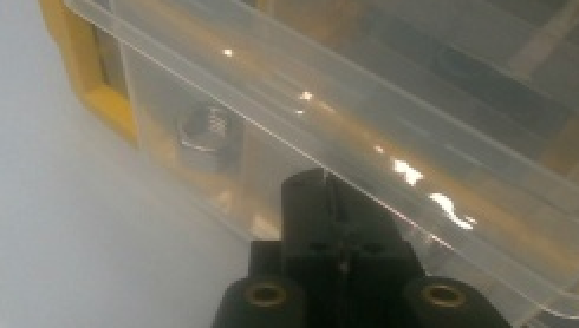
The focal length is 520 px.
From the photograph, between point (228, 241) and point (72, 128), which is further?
point (72, 128)

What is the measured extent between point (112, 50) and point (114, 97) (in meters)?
0.033

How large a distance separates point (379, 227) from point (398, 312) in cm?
2.1

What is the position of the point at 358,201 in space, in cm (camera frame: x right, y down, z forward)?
(1.5, 0.8, 11.3)

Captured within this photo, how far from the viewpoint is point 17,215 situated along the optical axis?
28.7cm

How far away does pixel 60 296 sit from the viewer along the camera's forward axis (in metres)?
0.262

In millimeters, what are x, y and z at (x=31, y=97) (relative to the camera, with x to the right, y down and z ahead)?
(-173, -44, 341)

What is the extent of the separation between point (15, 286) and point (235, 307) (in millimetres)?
238

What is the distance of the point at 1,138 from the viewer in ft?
1.043

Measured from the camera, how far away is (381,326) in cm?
8.3

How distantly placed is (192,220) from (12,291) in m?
0.101

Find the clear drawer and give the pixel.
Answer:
(388, 81)

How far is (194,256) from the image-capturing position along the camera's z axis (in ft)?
0.929

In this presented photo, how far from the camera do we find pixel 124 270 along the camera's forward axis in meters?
0.274

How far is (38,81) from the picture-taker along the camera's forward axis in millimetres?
350

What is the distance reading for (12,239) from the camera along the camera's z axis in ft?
0.910
